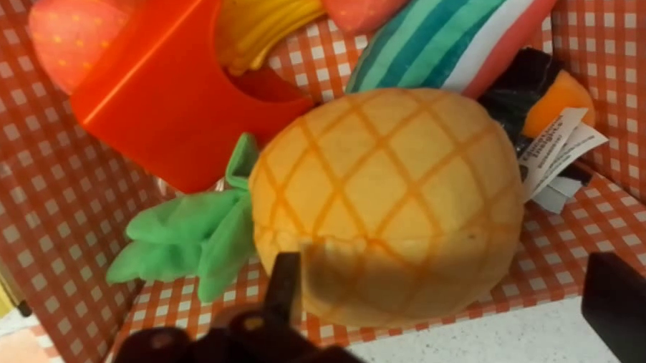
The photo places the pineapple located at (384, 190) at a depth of 15.2 cm.
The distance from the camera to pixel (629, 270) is 13.7 cm.
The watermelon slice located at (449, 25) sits 19.3 cm from the camera.
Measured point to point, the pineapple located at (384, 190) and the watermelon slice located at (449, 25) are 7.7 cm apart.
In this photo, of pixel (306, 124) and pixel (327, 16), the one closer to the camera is pixel (306, 124).
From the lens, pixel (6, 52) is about 19.8 cm away.
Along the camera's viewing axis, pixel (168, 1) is 18.5 cm out.
